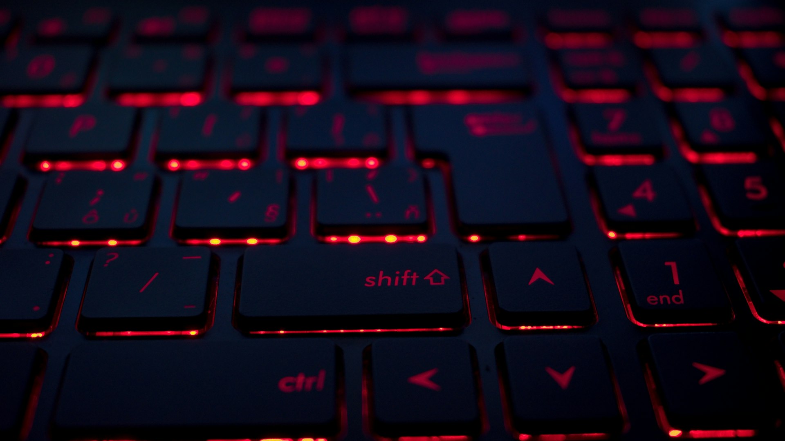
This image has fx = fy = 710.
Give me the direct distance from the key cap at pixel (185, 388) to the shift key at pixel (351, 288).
0.024 meters
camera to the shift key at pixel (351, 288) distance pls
The depth is 0.093 meters.
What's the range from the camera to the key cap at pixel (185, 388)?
Approximately 0.086 meters.
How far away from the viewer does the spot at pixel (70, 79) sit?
0.115 meters from the camera.
